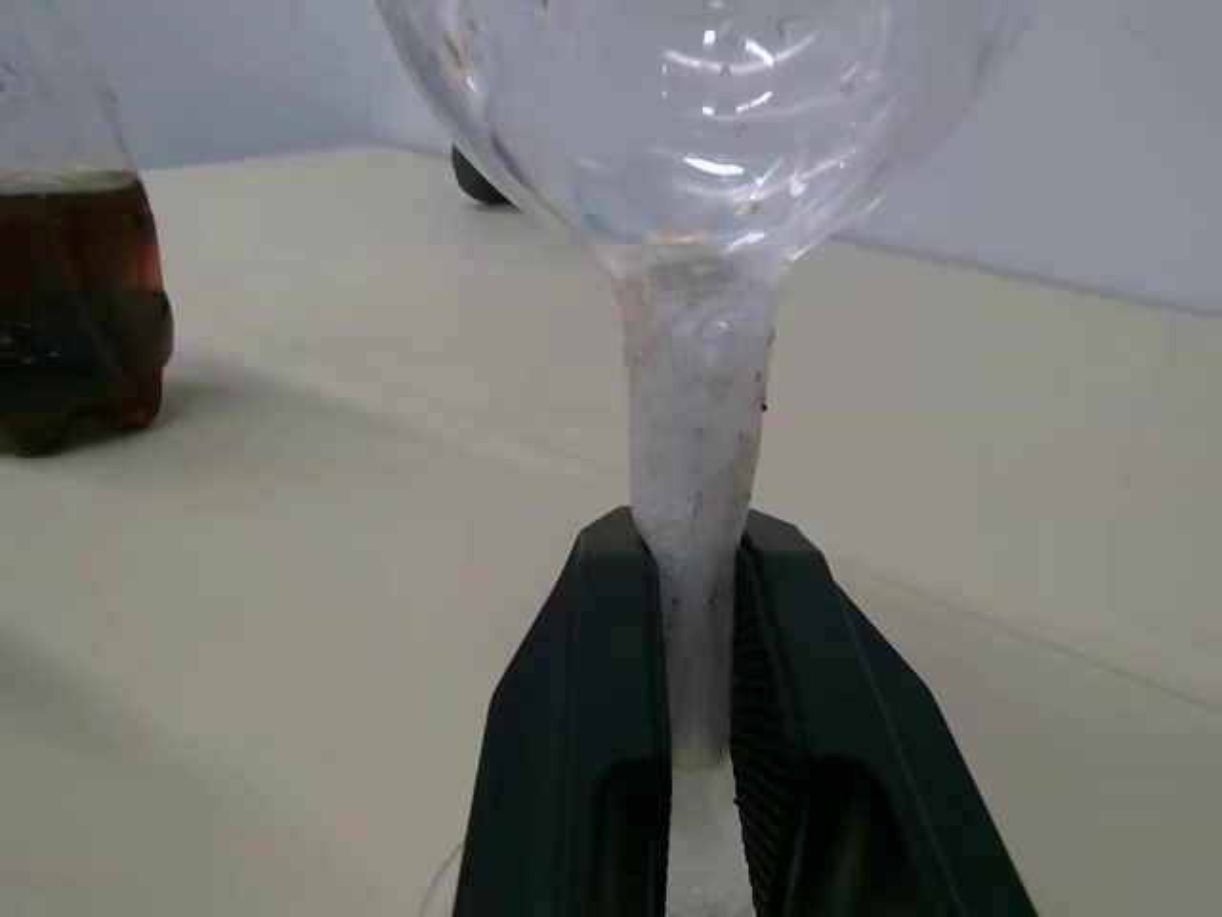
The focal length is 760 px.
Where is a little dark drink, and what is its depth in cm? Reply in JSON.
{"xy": [75, 289], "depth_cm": 21.2}
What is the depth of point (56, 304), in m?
0.21
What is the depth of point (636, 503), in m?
0.08
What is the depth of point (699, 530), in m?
0.08
